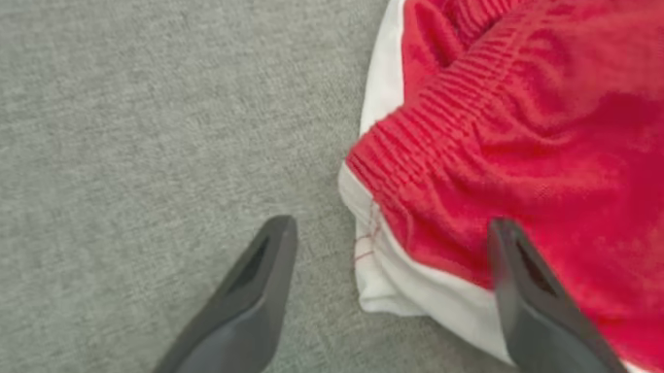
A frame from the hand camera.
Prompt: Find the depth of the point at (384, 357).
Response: About 112 mm.

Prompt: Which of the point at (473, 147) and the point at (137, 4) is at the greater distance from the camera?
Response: The point at (137, 4).

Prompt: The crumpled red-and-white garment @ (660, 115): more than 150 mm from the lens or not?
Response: No.

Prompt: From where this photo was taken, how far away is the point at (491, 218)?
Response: About 104 mm.

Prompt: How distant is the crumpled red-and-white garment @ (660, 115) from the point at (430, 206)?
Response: About 52 mm.

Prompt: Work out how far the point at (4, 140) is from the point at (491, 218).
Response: About 116 mm.

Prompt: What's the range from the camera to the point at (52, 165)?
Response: About 119 mm.

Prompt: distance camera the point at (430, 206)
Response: About 103 mm.

